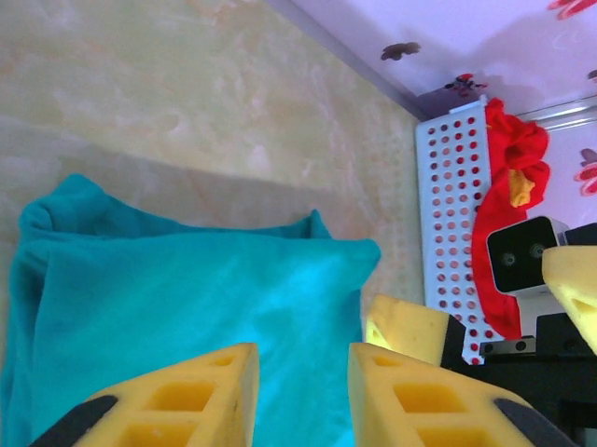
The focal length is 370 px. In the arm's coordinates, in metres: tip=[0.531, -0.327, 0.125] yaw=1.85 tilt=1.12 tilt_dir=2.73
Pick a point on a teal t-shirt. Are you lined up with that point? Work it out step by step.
Teal t-shirt: at (187, 289)
Going straight down, the gripper lands at: (173, 330)
Offset right in the image ≈ 0.002 m
Offset up in the image ≈ 0.014 m
Image right, in the arm's axes = (cos(yaw), sin(yaw)) = (cos(1.85), sin(1.85)) = (-0.276, 0.961)
Image up, in the arm's axes = (-sin(yaw), cos(yaw)) = (-0.961, -0.276)
Move = offset right × image right + offset up × image up = 0.002 × (-0.276, 0.961) + 0.014 × (-0.961, -0.276) = (-0.014, -0.002) m
Goal = tip + move = (0.531, -0.327) + (-0.014, -0.002) = (0.517, -0.329) m
Distance to move = √((-0.014)² + (-0.002)²) = 0.014 m
Lined up (within 0.02 m)? 0.014 < 0.02, so yes
